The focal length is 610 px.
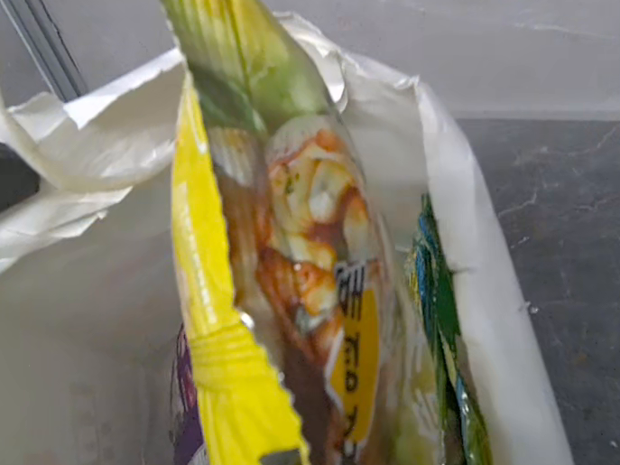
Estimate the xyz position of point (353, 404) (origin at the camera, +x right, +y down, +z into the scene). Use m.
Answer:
(0.006, 0.022, 0.091)

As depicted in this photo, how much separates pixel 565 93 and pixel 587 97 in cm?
2.0

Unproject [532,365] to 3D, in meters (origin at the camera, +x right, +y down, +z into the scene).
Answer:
(0.056, 0.030, 0.158)

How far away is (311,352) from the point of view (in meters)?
0.089

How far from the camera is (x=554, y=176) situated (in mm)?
511

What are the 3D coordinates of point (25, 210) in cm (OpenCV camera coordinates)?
(-9.9, -0.9, 21.6)

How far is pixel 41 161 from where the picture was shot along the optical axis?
0.661 feet

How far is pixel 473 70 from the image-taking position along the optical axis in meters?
0.604

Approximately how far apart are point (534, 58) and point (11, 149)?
50.1 cm

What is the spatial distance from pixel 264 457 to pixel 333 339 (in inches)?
0.68

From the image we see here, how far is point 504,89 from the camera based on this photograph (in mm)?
603

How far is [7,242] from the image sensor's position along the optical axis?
21.7cm

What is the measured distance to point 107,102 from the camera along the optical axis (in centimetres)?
20.2

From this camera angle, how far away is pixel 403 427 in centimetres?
10.1

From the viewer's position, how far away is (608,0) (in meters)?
0.500
